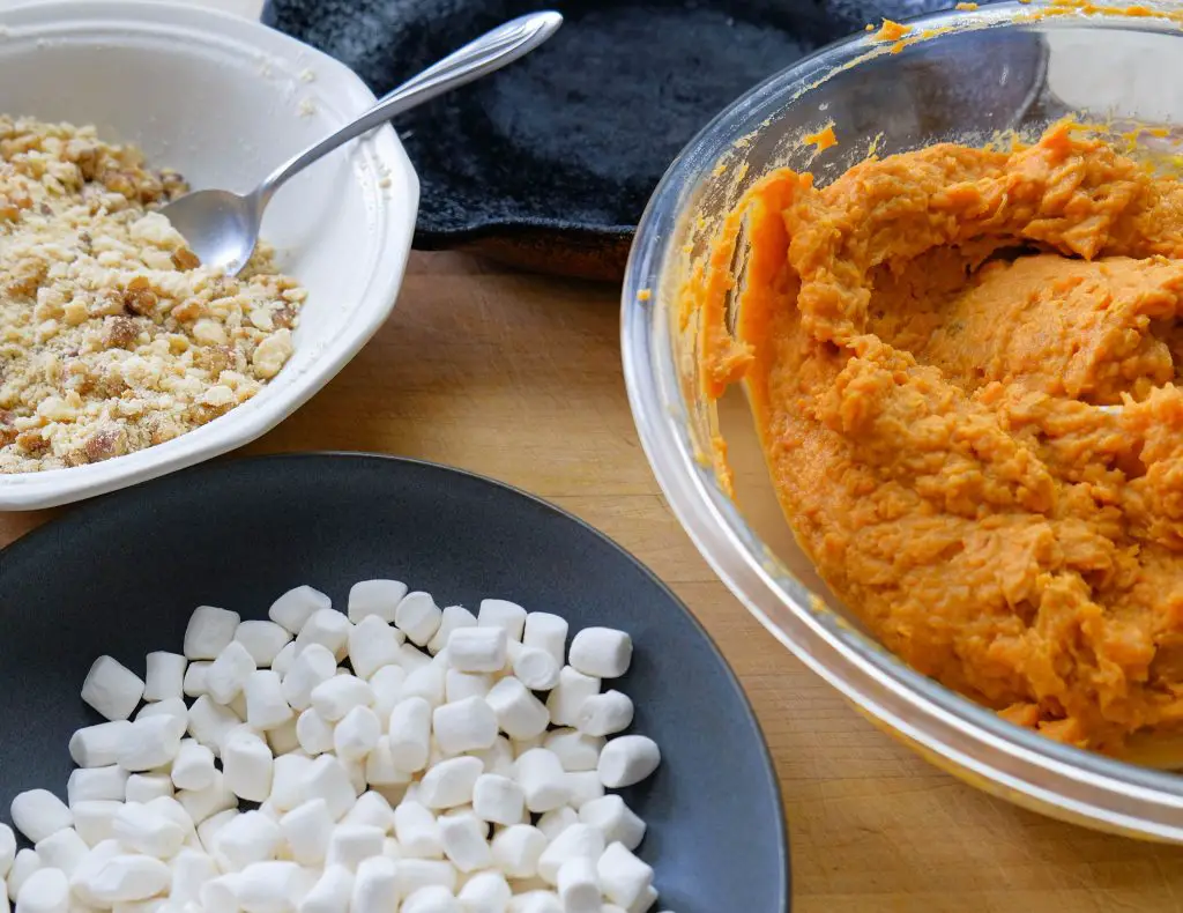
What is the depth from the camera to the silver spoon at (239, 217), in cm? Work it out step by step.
Edges: (175, 230), (561, 23)
True span across the line of sight ≈ 11.9 cm
Apparent span = √((561 - 175)² + (230 - 23)²) = 438 px
Focal length ≈ 1990 px
Depth = focal length · true span / apparent span = 1990 · 11.9 / 438 = 54.1 cm
